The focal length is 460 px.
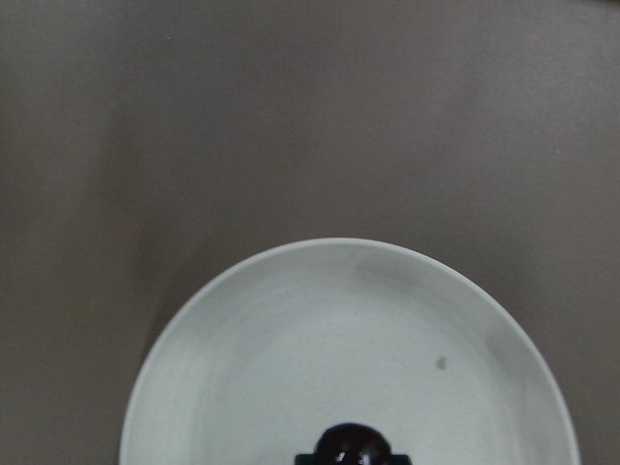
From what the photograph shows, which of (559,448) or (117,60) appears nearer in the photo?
(559,448)

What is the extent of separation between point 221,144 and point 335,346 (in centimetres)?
12.7

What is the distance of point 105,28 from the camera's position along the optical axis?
27.5 centimetres

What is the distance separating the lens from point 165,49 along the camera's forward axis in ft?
0.88

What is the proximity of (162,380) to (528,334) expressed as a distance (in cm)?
18.1

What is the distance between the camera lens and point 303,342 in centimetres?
23.3

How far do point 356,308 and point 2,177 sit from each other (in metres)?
0.22

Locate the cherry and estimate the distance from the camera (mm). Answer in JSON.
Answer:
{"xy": [353, 444], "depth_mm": 152}

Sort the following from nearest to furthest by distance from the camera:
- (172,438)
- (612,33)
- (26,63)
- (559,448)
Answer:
(559,448)
(172,438)
(612,33)
(26,63)

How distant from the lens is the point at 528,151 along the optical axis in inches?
9.40

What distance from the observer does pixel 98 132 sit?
26.6 cm

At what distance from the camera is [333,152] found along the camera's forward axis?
0.819 ft

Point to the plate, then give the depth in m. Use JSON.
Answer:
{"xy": [292, 371], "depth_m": 0.232}

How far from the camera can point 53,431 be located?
0.800 feet

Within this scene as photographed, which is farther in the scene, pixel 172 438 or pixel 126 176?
pixel 126 176

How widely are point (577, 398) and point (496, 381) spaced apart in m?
0.04

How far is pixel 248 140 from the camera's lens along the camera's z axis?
0.26 metres

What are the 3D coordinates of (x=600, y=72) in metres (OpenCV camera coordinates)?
(0.155, -0.085, 0.241)

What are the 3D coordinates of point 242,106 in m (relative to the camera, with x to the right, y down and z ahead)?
(-0.038, -0.071, 0.259)
